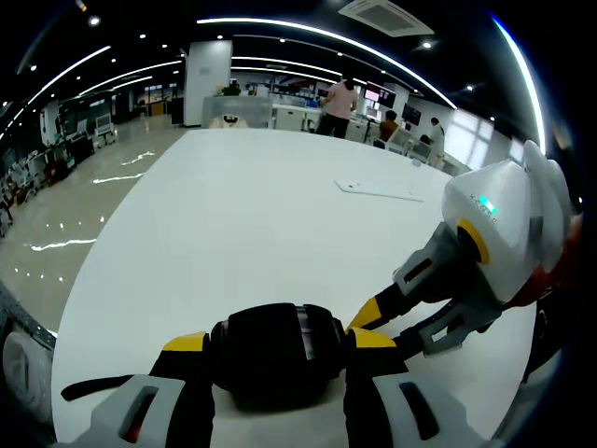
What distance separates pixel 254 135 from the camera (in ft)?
2.235

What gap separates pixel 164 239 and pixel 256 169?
10.55 inches

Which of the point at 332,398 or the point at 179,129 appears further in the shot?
the point at 179,129

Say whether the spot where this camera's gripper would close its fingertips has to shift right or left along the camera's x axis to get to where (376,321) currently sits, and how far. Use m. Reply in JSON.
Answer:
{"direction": "right", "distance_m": 0.072}

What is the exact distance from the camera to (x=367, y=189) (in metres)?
0.441

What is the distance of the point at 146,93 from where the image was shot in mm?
3590

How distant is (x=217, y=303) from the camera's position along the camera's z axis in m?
0.179

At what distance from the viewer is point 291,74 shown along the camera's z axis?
4778 mm

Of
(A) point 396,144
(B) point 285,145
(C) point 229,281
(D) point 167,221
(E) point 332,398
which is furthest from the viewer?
(A) point 396,144

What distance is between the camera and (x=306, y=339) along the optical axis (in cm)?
8.2

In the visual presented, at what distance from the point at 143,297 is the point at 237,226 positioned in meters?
0.156

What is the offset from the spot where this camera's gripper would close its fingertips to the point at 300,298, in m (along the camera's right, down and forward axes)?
(0.011, 0.006, 0.084)

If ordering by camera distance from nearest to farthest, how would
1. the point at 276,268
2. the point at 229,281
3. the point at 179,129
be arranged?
the point at 229,281 → the point at 276,268 → the point at 179,129

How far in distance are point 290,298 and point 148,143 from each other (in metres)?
4.250

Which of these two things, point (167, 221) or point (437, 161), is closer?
point (167, 221)

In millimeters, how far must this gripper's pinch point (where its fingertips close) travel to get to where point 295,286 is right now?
94

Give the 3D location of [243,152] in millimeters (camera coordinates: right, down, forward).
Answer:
(-120, -233, 510)

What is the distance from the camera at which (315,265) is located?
0.776 ft

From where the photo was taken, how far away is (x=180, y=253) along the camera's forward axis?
217mm

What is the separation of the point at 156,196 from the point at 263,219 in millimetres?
208

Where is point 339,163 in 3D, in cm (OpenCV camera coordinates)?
(15.7, -21.8, 55.6)

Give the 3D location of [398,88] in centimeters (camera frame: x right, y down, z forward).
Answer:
(366.8, -485.8, 435.4)

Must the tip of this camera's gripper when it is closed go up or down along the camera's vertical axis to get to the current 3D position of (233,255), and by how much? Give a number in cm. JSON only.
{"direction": "up", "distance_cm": 3.6}

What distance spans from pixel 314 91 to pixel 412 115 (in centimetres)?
315.8

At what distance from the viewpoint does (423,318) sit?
7.48 inches

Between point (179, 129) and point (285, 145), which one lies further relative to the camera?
point (179, 129)

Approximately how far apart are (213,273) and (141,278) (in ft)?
0.293
